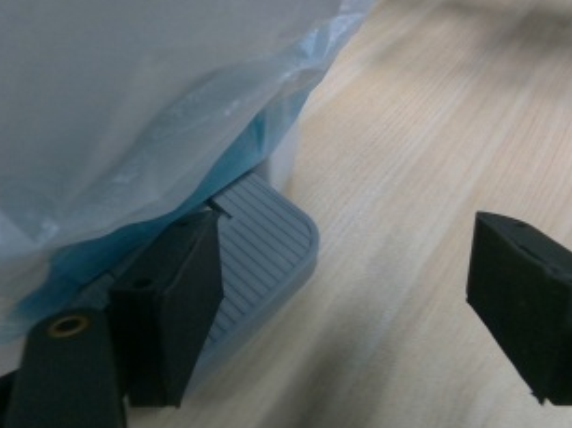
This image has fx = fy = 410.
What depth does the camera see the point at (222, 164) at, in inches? Somewhere near 4 inches.
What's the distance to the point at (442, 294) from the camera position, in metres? 0.14 metres, roughly.
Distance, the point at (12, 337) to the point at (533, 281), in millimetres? That's roughly 104 millimetres.
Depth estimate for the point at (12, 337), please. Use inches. Depth: 3 inches.
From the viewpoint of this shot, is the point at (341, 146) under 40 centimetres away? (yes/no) Yes
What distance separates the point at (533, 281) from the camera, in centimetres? 7 centimetres or so.
